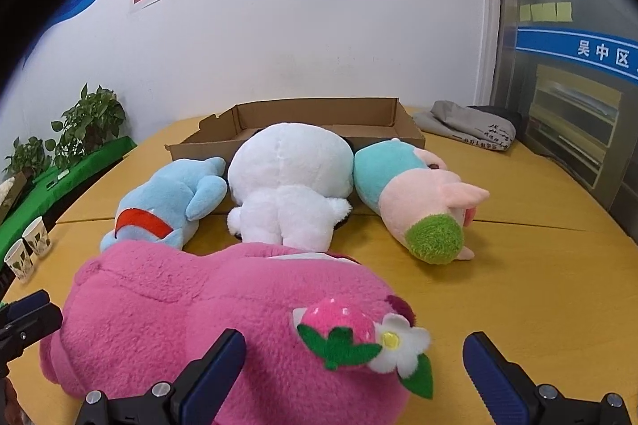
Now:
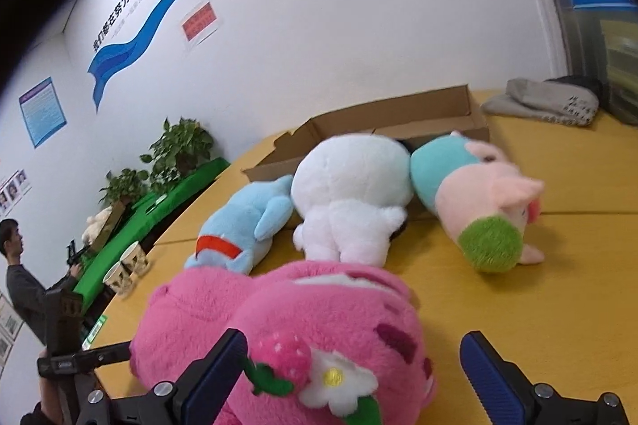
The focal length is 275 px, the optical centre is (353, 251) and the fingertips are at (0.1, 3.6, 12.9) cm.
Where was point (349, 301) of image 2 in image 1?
[353, 274]
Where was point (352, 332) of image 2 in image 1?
[371, 302]
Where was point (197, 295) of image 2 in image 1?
[144, 271]
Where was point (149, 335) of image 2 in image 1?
[83, 322]
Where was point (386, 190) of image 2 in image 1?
[332, 181]
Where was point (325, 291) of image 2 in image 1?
[324, 265]
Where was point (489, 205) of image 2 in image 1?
[439, 205]
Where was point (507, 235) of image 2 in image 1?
[454, 231]
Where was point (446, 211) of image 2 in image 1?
[393, 207]
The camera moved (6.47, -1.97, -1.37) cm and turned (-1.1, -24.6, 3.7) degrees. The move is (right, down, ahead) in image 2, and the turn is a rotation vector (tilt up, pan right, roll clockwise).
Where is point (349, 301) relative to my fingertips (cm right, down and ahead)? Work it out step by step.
In image 1: (353, 274)
Lens distortion: small
Without the rotation = (353, 274) rotated by (1.1, 24.6, -3.7) degrees = (480, 266)
Parallax in x = 480 - 349 = 131 px
Pixels from centre = 480 - 353 = 127 px
Depth = (focal length * move right - pixels from centre * move ahead) / parallax = (275 * 6.47 - 127 * (-1.37)) / 131 = (1779.25 - (-173.99)) / 131 = 1953.24 / 131 = 14.9 cm
Right of the camera = (x - centre x) * depth / focal length = (349 - 353) * 14.9 / 275 = -0.2 cm
Down from the camera = (y - centre y) * depth / focal length = (301 - 251) * 14.9 / 275 = 2.7 cm
From the fingertips = (right, down, depth) - fingertips = (-0.2, 2.7, 14.9) - (0.1, 3.6, 12.9) = (-0.3, -0.9, 2.0) cm
Would closing now pinch that exact spot? no
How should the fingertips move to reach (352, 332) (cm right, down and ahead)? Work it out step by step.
In image 1: (371, 302)
Lens distortion: small
Without the rotation = (371, 302) rotated by (1.1, 24.6, -3.7) degrees = (505, 297)
Parallax in x = 505 - 352 = 153 px
Pixels from centre = 505 - 353 = 152 px
Depth = (focal length * move right - pixels from centre * move ahead) / parallax = (275 * 6.47 - 152 * (-1.37)) / 153 = (1779.25 - (-208.24)) / 153 = 1987.49 / 153 = 13.0 cm
Right of the camera = (x - centre x) * depth / focal length = (352 - 353) * 13.0 / 275 = 0.0 cm
Down from the camera = (y - centre y) * depth / focal length = (332 - 251) * 13.0 / 275 = 3.8 cm
From the fingertips = (right, down, depth) - fingertips = (0.0, 3.8, 13.0) - (0.1, 3.6, 12.9) = (-0.1, 0.2, 0.1) cm
Would closing now pinch that exact spot? yes
